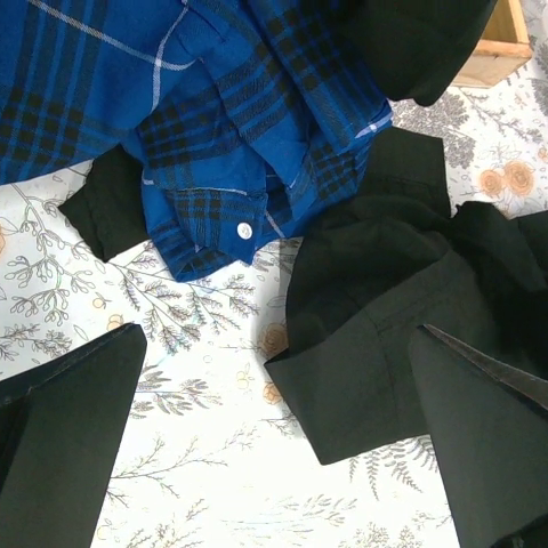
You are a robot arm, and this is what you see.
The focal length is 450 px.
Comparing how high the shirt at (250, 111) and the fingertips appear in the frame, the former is higher.
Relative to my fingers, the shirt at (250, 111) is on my left.
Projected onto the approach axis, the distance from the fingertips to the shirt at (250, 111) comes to 142 mm.
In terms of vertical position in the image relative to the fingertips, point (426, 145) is further up.
